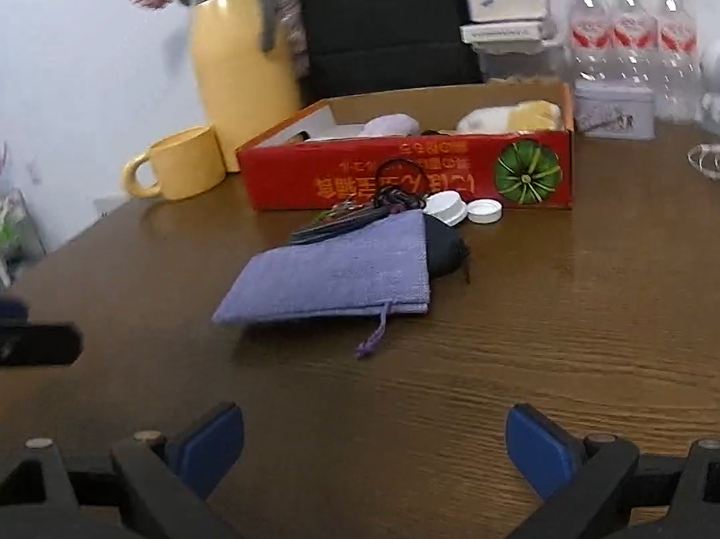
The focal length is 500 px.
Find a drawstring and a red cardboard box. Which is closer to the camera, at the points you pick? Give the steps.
Drawstring: pixel (373, 340), depth ≈ 29.1 cm
Red cardboard box: pixel (291, 167), depth ≈ 46.5 cm
Compare the depths: 29.1 < 46.5
Closer to the camera: drawstring
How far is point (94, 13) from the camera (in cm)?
95.6
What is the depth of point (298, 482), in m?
0.219
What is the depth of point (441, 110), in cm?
59.9
